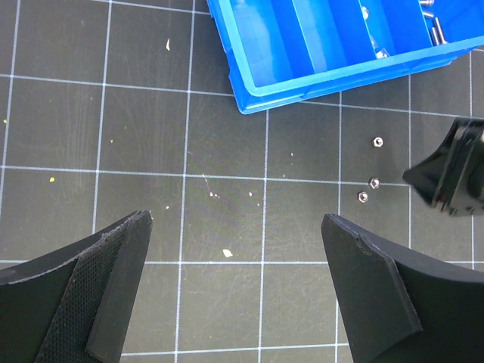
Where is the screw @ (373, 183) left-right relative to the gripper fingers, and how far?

7.4 inches right

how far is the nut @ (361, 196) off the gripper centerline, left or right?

6.7 inches right

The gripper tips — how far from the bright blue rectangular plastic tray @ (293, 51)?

12.1 inches

